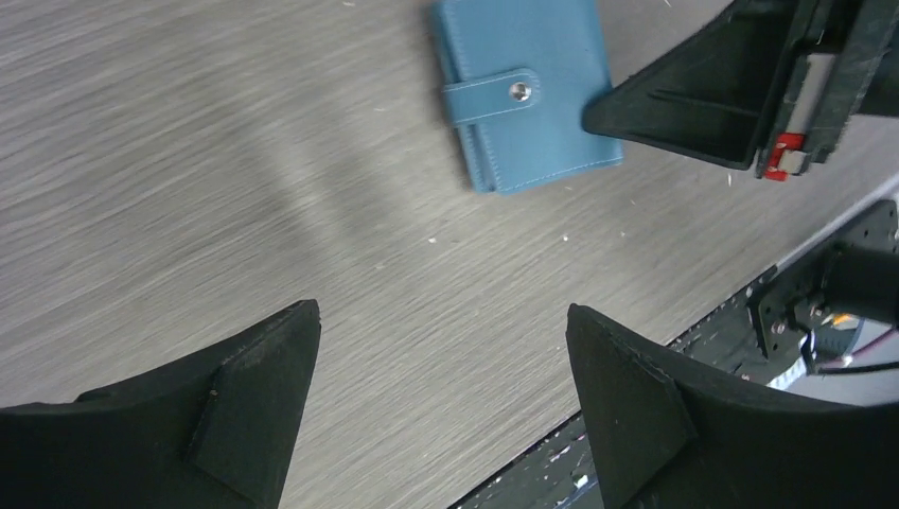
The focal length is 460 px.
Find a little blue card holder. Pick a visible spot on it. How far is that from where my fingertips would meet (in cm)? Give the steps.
Where the fingertips would meet: pixel (439, 312), depth ≈ 14.9 cm
Little blue card holder: pixel (519, 47), depth ≈ 22.8 cm
Forward = object depth - fingertip depth = 22.8 - 14.9 = 7.9 cm
Right of the fingertips ≈ 3.8 cm
Down from the fingertips ≈ -12.3 cm
Total distance = √(forward² + right² + down²) = √(7.9² + 3.8² + (-12.3)²) = 15.1 cm
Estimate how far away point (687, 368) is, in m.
0.090
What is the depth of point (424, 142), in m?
0.258
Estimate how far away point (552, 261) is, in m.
0.308
